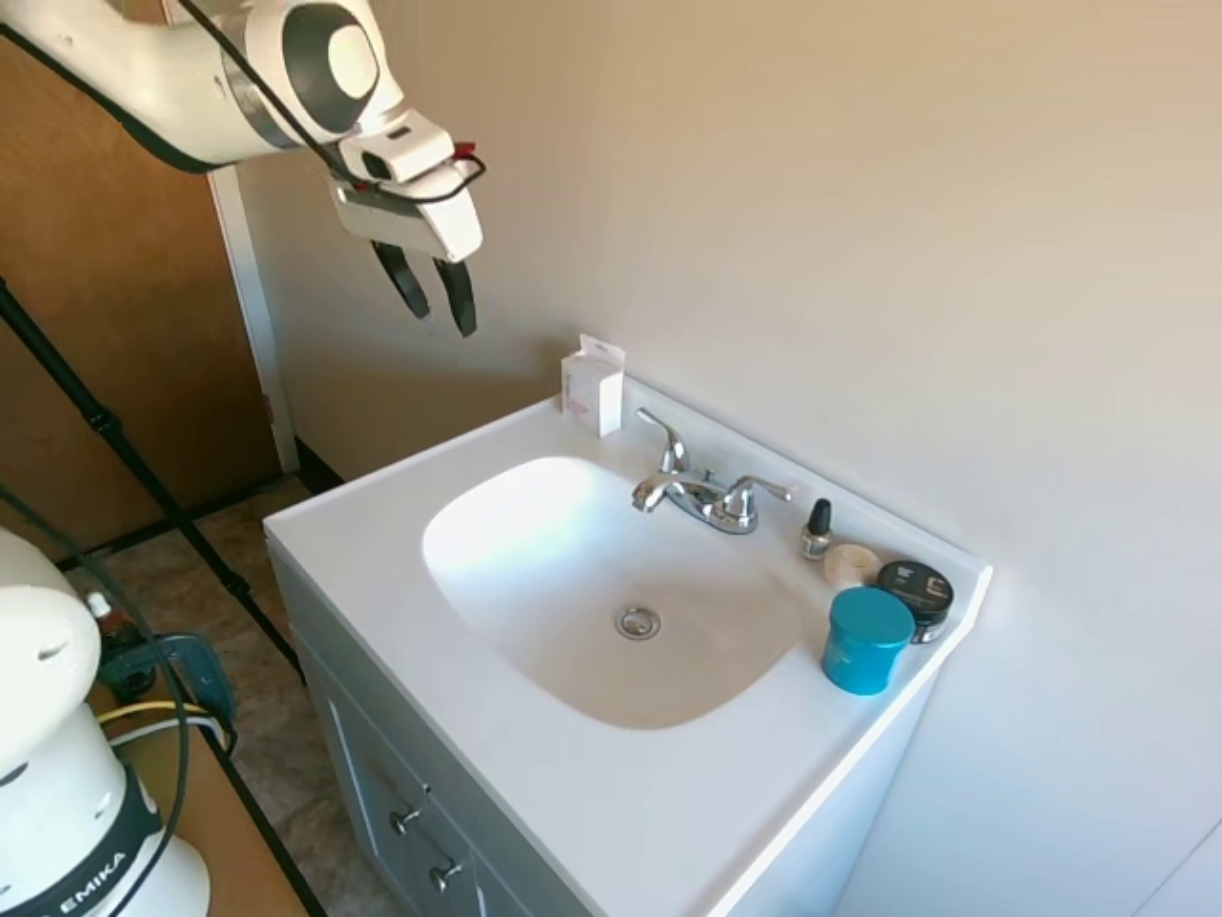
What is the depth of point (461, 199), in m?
0.652
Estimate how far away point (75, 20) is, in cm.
46.4
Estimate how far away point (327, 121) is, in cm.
54.4
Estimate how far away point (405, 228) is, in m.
0.692
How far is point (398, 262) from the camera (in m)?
0.780
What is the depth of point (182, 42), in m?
0.527
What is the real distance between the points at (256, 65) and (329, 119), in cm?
5.4
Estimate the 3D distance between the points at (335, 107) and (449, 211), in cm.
12.8
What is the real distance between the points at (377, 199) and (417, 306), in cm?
13.7
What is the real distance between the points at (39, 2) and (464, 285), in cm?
36.9
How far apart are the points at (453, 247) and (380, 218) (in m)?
0.107
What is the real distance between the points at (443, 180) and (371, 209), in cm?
11.5
